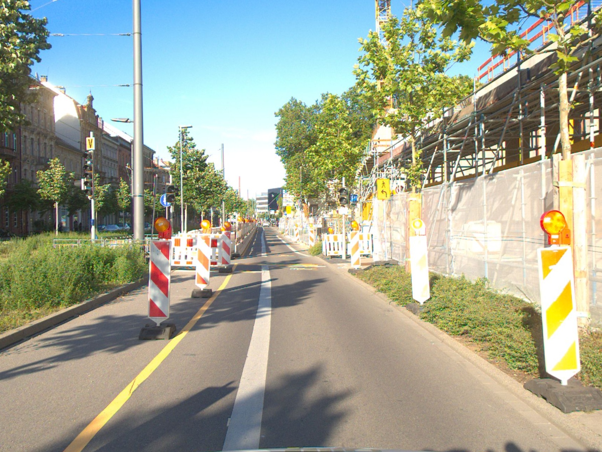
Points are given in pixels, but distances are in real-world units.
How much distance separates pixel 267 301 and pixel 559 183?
21.1 ft

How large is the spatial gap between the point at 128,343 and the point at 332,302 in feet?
16.6

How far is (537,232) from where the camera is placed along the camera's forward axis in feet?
29.9

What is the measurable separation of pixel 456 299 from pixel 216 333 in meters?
3.88

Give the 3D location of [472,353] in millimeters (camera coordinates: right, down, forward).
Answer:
(2012, 1423, 7120)

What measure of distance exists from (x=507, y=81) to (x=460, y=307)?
5.23m

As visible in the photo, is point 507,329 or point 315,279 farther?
point 315,279

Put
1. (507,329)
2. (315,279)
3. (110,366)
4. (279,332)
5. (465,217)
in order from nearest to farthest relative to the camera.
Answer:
(110,366) → (507,329) → (279,332) → (465,217) → (315,279)

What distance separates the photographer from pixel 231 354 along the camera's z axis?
715 centimetres

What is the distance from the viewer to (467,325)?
328 inches

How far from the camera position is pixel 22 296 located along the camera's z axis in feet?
33.3

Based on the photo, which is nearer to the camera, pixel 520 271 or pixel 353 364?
pixel 353 364

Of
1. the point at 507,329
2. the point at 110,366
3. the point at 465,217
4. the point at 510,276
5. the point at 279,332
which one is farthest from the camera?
the point at 465,217

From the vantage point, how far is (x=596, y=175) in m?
8.86

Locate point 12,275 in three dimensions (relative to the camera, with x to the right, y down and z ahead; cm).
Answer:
(-524, 85, 1104)

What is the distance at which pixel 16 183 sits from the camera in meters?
71.5

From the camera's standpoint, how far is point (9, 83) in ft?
34.2

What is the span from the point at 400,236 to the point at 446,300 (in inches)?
400

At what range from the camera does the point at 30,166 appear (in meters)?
75.7

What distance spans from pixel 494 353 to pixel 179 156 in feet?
92.5

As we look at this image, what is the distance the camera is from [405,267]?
17022 mm

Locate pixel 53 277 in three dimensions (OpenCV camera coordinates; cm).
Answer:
(-463, 92, 1137)

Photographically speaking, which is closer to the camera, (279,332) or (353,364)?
(353,364)
